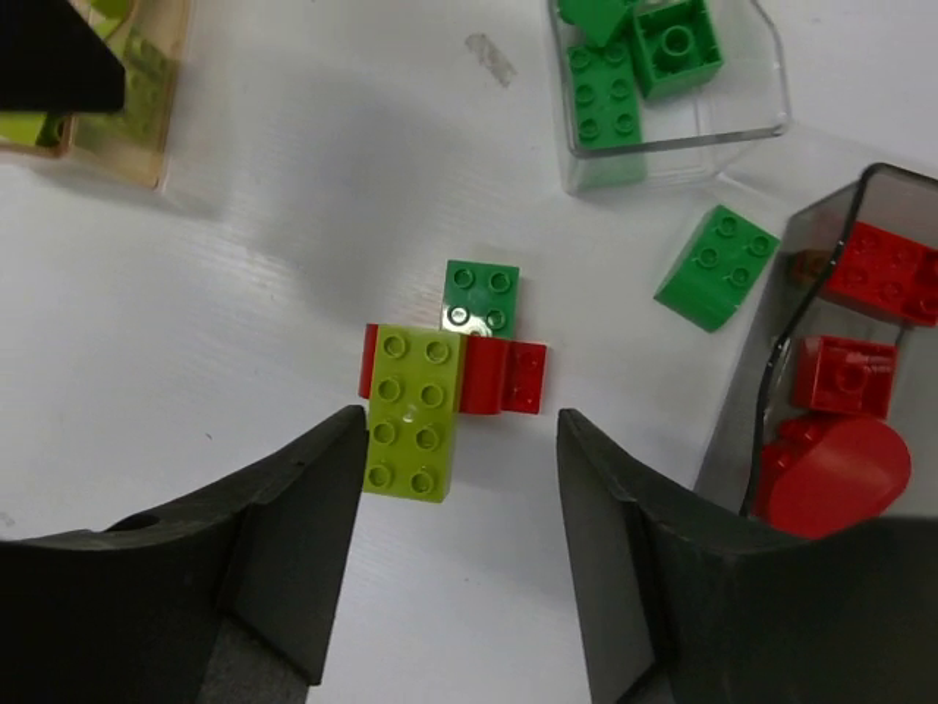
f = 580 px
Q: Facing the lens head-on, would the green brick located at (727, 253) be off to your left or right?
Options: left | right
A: left
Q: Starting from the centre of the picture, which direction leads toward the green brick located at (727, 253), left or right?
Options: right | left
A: right
